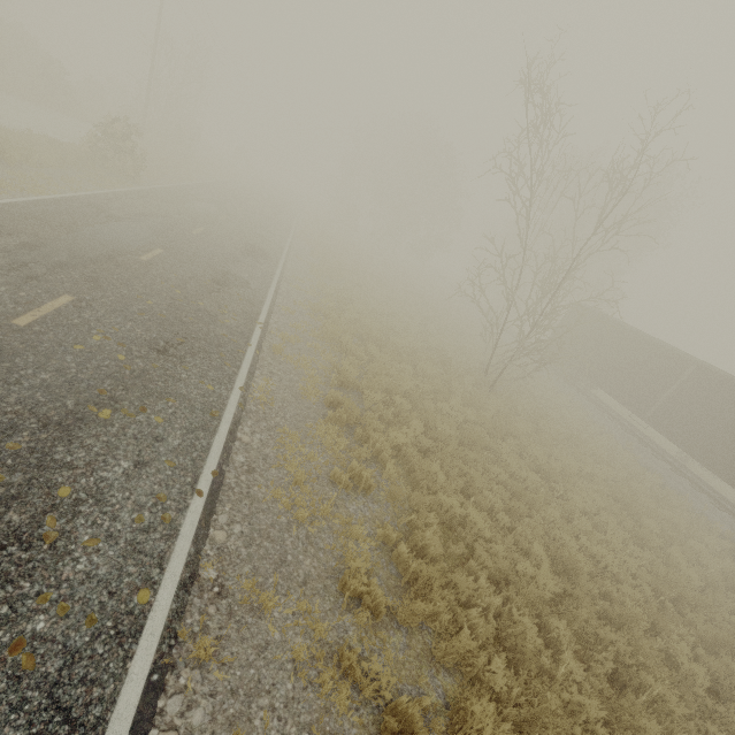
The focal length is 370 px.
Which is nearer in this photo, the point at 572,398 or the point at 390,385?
the point at 390,385

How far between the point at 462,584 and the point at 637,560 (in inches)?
258

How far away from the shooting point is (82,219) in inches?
436

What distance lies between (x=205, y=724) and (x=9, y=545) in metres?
2.52

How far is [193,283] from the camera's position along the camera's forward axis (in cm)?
1081

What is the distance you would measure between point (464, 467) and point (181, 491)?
247 inches

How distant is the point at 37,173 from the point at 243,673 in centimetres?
1742

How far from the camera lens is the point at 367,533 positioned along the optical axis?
618 centimetres

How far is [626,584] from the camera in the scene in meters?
7.86

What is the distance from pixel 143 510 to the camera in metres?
4.53

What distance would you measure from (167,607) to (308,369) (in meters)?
6.81

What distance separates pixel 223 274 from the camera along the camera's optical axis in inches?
500

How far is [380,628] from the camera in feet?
16.0

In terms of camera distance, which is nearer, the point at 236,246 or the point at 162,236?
the point at 162,236

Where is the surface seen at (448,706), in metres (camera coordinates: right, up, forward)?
(0.98, -4.14, 4.51)

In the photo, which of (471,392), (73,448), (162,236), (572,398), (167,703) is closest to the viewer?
(167,703)

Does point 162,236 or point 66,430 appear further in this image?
point 162,236

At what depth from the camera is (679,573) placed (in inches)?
388

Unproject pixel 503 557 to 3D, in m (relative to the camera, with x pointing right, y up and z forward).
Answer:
(2.72, -3.81, 7.41)

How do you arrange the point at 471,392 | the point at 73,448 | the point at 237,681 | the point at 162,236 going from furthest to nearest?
the point at 471,392 → the point at 162,236 → the point at 73,448 → the point at 237,681

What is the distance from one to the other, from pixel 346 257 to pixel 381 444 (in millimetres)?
22919

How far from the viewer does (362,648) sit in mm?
4565
